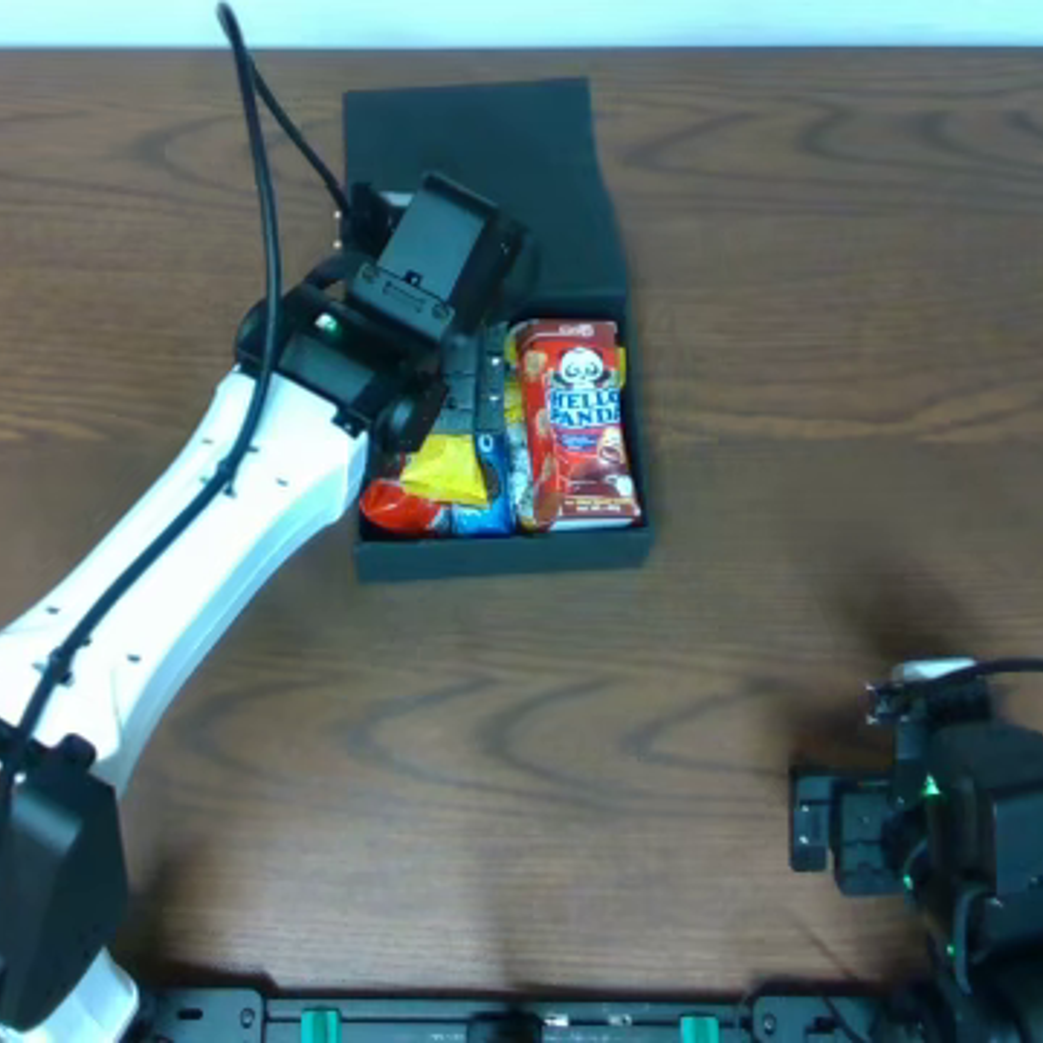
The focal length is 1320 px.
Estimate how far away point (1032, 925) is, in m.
0.609
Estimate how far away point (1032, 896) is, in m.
0.604
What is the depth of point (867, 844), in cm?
73.5
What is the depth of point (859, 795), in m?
0.726
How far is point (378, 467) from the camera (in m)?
0.576
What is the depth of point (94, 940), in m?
0.496
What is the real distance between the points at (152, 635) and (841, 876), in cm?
45.6
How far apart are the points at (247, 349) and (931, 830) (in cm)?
39.9
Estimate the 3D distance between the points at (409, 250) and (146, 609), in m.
0.220
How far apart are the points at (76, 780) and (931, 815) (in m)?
0.416
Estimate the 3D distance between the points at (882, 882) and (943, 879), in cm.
7.9
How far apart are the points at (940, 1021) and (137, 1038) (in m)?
0.420
